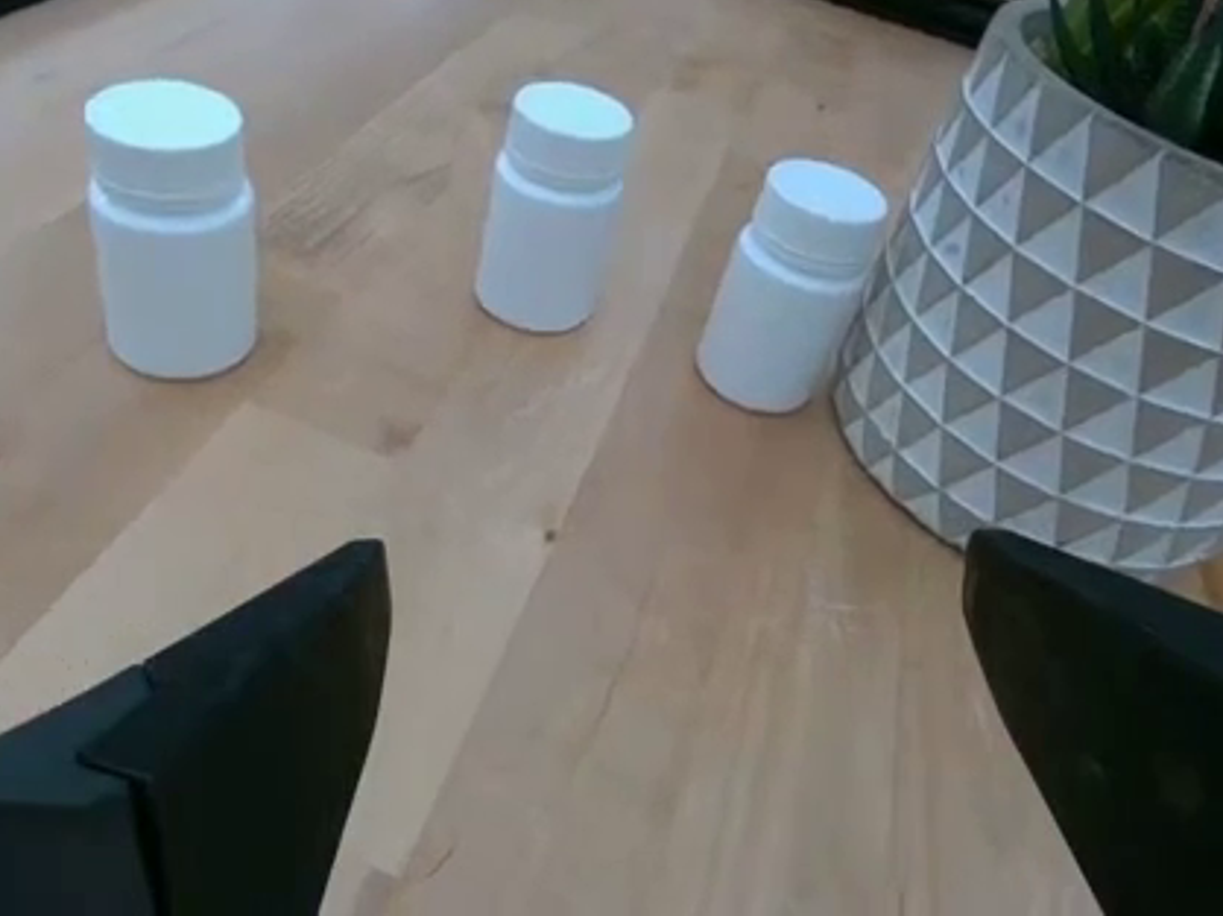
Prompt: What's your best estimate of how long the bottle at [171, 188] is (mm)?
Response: 77mm

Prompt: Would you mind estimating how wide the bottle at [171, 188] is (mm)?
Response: 37mm

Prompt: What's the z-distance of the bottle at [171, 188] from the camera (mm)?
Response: 223mm

